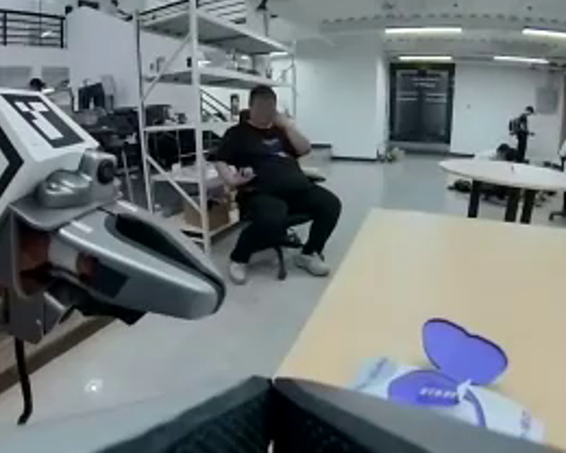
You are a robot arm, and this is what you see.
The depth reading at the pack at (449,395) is 0.30 m.
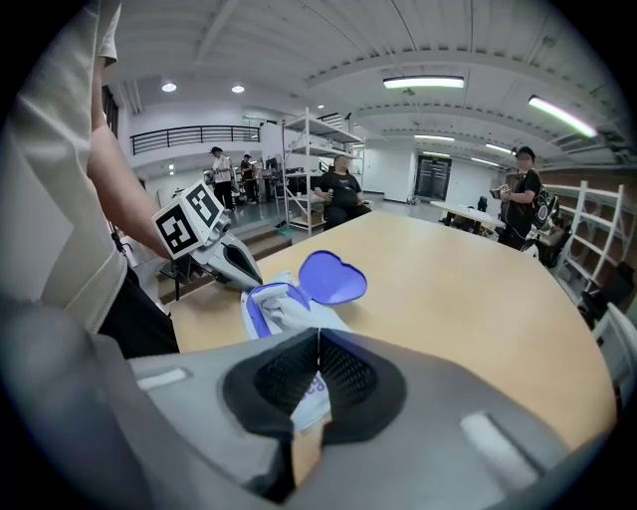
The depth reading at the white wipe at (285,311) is 0.17 m.
